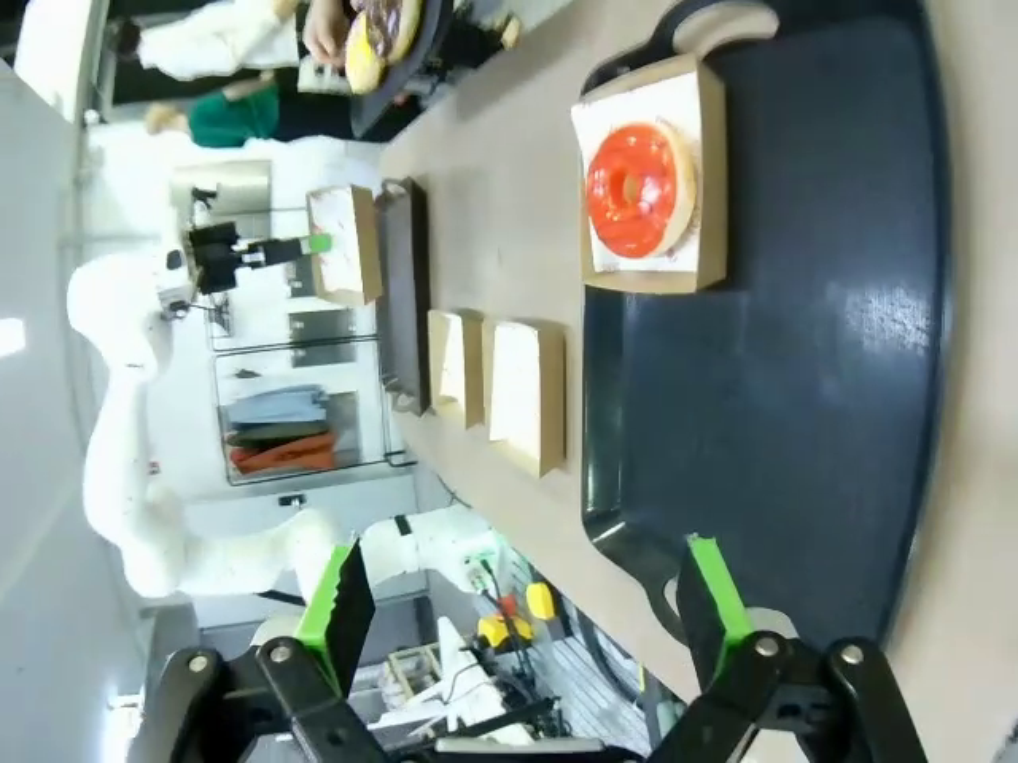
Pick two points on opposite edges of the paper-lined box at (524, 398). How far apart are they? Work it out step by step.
Actual size ≈ 15.4 cm
Opposite edges: (523, 322), (525, 469)
Size in the image = √((525 - 523)² + (469 - 322)²) = 147 px
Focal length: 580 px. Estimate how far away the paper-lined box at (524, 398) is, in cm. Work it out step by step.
Distance from the camera = focal length · actual size / size in the image = 580 · 15.4 / 147 = 60.8 cm
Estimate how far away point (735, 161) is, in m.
0.312
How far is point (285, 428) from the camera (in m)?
4.438
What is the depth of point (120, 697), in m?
2.984
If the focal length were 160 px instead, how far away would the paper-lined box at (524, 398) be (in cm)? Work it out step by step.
Distance from the camera = focal length · actual size / size in the image = 160 · 15.4 / 147 = 16.8 cm
